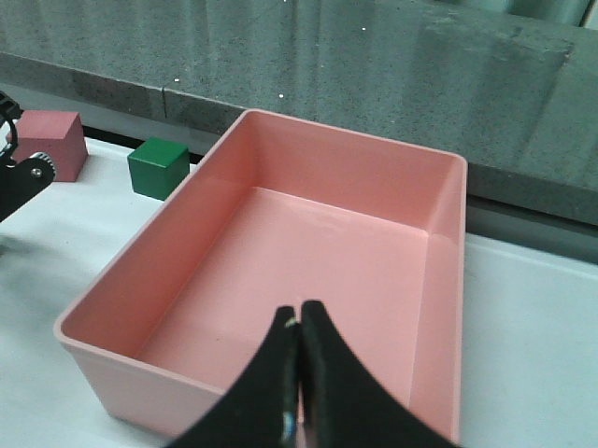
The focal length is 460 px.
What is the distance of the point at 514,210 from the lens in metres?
0.51

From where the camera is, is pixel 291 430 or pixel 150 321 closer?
pixel 291 430

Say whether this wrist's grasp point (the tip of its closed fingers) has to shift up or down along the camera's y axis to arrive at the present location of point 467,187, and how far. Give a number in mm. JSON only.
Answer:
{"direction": "up", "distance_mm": 60}

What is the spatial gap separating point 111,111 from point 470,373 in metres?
0.50

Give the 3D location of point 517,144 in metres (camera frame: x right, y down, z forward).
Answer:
(0.248, -0.078, 0.520)

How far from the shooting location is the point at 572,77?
27.52 inches

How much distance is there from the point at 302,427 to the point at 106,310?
0.26 m

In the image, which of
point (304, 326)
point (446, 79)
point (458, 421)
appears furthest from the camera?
point (446, 79)

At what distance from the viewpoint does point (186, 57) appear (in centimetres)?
61.0

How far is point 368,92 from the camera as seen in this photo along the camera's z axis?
58.9 cm

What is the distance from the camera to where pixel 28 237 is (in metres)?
0.47

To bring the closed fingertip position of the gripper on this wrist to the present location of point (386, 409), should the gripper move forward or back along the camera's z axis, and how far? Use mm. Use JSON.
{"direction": "back", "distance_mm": 47}

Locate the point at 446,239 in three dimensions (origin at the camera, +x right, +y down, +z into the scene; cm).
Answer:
(13.9, 2.4, 42.8)

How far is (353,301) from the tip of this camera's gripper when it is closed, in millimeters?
330

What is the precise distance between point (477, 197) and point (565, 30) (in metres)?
0.60

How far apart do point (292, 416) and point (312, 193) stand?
0.48m

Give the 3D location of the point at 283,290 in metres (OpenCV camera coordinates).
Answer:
(-0.012, 0.074, 0.439)

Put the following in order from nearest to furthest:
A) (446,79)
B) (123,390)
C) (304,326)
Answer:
1. (304,326)
2. (123,390)
3. (446,79)

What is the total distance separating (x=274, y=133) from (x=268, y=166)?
0.150ft

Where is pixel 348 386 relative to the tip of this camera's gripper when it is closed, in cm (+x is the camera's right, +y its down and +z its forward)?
(0.6, -0.4, -4.1)

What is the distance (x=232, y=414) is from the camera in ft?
0.23

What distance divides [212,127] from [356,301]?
0.27m

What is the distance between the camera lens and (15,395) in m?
0.34

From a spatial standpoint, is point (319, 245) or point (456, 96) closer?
point (319, 245)

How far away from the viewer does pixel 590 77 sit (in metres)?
0.71

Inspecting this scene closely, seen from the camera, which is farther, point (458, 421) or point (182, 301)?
point (182, 301)

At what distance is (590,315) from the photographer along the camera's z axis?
45.9 centimetres
